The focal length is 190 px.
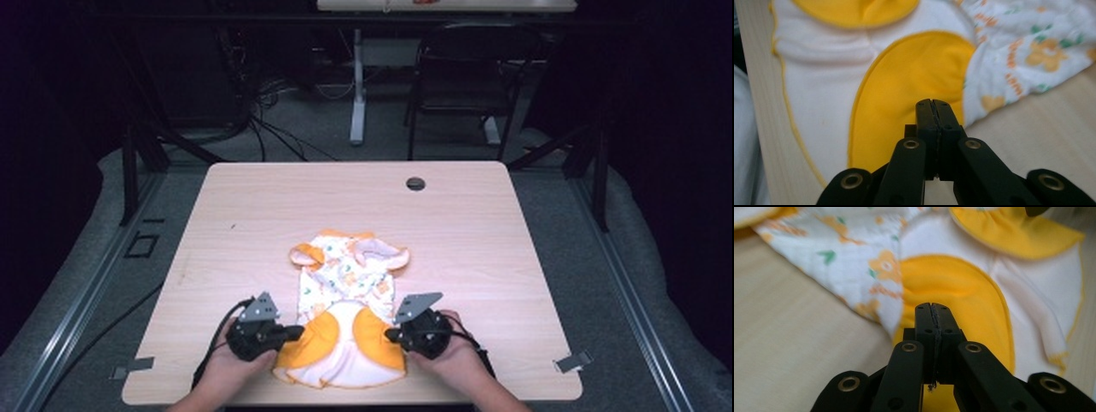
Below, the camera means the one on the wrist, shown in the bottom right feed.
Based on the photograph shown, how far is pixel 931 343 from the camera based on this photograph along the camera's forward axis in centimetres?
7.7

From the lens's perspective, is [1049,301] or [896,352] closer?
[896,352]

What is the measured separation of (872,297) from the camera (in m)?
0.12

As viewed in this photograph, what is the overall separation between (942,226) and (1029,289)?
10.1 centimetres

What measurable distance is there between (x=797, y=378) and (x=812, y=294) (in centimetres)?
5.9

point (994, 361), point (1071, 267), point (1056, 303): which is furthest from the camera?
point (1071, 267)

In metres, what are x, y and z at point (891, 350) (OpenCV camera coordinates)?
(-0.016, 0.027, 0.122)

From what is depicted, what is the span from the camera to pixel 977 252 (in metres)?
0.18

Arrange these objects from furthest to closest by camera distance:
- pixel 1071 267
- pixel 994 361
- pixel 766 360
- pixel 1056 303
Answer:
pixel 1071 267, pixel 1056 303, pixel 766 360, pixel 994 361

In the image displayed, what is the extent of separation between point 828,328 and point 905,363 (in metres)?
0.09

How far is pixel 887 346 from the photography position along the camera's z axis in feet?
0.40

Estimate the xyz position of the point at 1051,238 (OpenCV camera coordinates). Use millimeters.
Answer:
(145, -75, 196)

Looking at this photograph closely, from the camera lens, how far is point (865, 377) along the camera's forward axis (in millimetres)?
61

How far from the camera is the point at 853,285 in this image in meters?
0.13

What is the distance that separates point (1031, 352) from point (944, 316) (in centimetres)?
9.1

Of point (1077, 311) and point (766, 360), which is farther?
point (1077, 311)

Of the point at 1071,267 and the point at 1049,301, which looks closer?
the point at 1049,301

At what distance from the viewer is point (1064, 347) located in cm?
14.1

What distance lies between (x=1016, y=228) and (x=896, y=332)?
17.8 centimetres

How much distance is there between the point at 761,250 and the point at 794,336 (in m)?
0.08

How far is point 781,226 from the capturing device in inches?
5.95

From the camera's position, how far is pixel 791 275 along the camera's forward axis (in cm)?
14.1

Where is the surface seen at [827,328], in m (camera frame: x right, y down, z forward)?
(-0.060, 0.013, 0.126)
